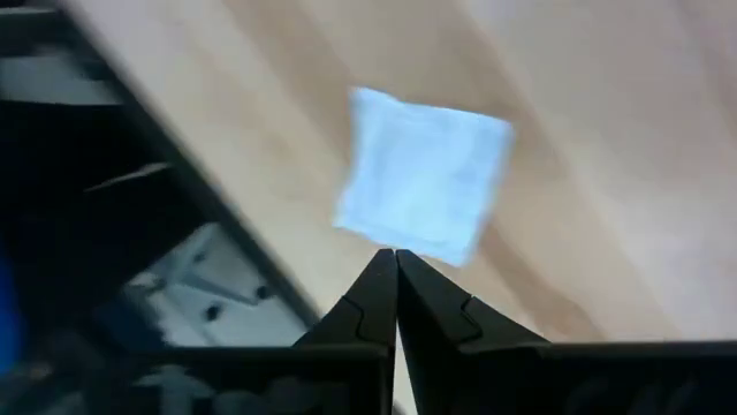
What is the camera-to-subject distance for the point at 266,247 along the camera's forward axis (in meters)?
0.198

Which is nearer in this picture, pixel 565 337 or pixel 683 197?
pixel 683 197

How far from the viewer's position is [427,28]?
0.123 meters

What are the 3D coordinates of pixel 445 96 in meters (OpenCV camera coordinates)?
(0.027, -0.038, 0.131)

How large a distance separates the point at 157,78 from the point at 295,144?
0.257 feet

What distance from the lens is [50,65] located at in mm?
187

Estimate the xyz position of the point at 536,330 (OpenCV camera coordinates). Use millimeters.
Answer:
(72, 53, 157)

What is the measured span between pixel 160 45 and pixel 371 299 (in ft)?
0.528

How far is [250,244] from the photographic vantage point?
0.660ft

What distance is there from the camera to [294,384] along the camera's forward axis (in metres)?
0.034

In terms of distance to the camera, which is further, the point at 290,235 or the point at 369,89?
the point at 290,235

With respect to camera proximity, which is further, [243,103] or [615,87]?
[243,103]

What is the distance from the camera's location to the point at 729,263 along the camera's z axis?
11.9 centimetres

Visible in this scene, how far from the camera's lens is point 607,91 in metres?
0.112

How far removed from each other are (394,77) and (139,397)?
0.404 feet

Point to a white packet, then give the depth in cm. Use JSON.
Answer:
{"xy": [420, 189], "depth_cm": 14.7}

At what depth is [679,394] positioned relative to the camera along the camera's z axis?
1.40 inches

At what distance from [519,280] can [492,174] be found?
0.047 m
